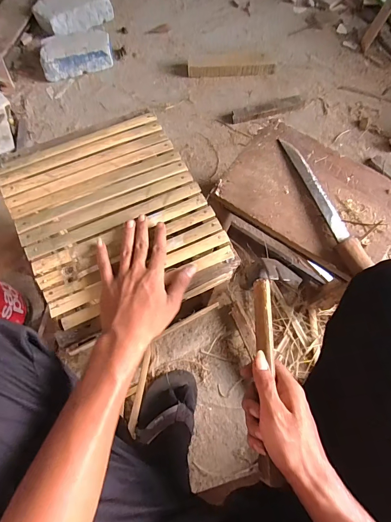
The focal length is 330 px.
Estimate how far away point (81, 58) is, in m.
0.952
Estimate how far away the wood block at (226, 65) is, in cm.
98.7
